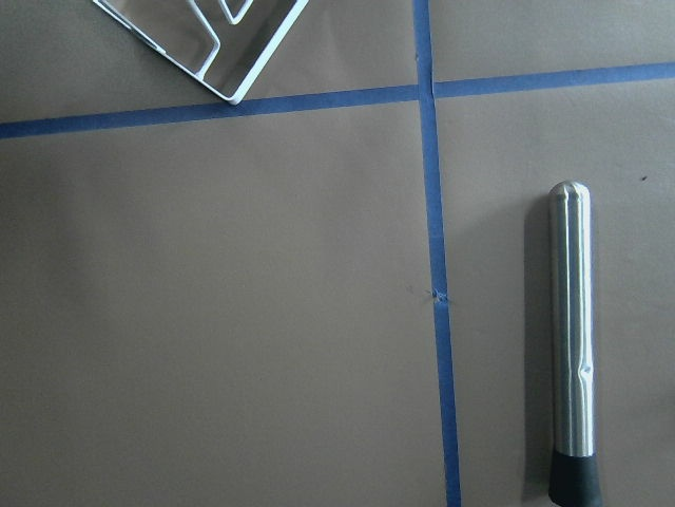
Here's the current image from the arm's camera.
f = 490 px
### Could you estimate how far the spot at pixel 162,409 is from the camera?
0.335 metres

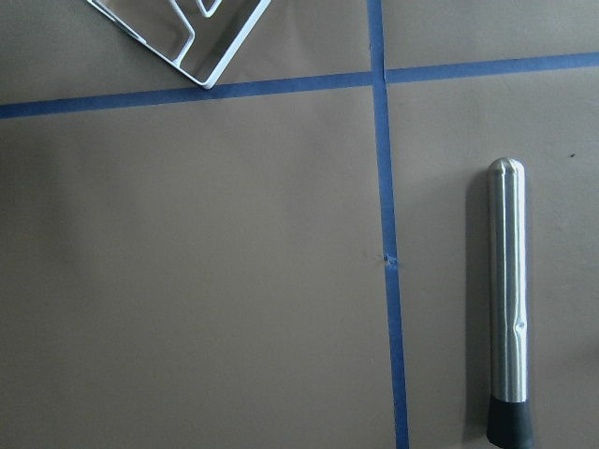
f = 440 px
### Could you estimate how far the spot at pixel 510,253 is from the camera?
0.308 metres

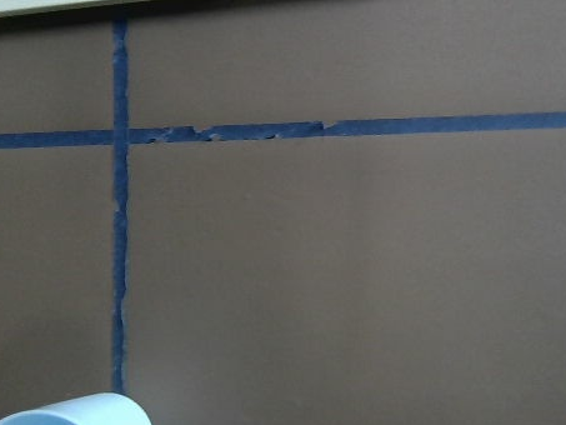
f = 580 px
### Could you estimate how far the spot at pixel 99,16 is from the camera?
0.379 metres

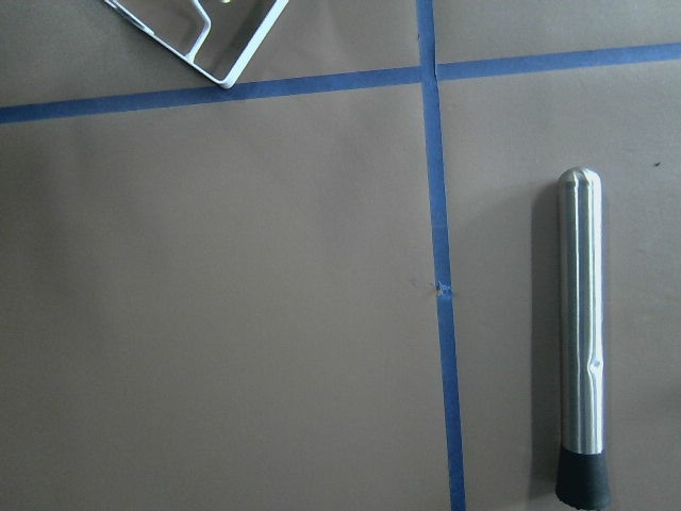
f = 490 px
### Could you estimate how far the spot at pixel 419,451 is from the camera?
0.327 metres

